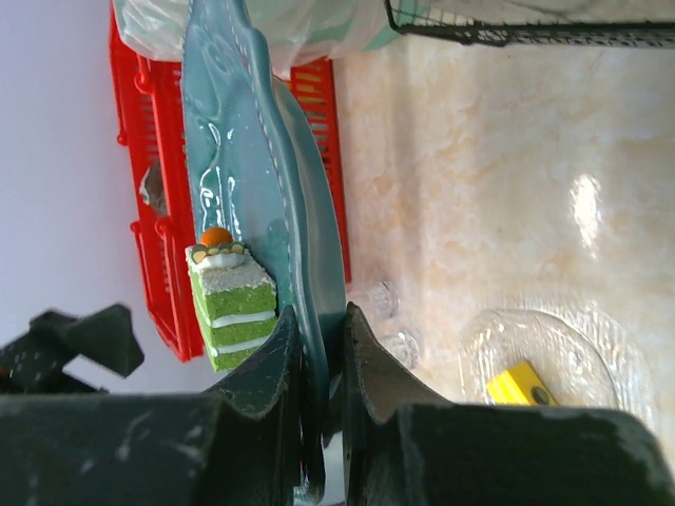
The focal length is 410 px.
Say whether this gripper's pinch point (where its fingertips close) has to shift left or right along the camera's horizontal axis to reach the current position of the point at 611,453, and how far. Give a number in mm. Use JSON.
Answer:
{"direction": "right", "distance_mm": 25}

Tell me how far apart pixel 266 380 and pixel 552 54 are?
32.5 cm

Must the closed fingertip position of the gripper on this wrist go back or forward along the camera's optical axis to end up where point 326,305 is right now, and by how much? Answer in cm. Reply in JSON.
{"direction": "back", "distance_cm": 3.2}

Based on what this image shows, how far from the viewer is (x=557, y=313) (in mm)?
325

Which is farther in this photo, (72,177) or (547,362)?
(72,177)

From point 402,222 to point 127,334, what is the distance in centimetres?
29.9

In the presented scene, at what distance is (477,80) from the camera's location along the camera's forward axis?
357 millimetres

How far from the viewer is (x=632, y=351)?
0.281m

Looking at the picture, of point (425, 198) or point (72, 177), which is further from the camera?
point (72, 177)

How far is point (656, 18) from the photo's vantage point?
163mm

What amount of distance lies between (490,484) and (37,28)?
81.3cm

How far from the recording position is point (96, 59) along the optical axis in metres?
0.646

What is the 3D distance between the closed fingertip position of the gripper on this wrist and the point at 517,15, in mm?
185

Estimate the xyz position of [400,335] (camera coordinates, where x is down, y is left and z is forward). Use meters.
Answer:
(0.094, -0.075, 0.492)

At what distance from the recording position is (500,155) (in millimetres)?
348

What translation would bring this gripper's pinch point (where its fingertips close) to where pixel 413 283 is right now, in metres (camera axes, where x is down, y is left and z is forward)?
(0.010, -0.090, 0.321)

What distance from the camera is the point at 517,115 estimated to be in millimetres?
329

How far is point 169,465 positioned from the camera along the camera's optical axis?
0.030 meters

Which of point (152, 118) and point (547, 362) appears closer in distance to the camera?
point (547, 362)

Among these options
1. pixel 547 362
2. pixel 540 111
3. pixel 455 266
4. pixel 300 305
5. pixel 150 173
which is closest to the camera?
pixel 300 305

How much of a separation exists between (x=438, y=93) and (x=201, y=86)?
0.868ft

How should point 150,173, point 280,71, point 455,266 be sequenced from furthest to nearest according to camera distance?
point 150,173 → point 455,266 → point 280,71

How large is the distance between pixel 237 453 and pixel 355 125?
0.522 meters

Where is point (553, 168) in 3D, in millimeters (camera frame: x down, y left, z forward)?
(-67, -163, 310)

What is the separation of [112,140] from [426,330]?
0.579 metres

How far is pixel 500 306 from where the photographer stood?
0.371m

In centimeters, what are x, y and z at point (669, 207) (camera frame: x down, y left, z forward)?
(-3.0, -20.4, 25.1)
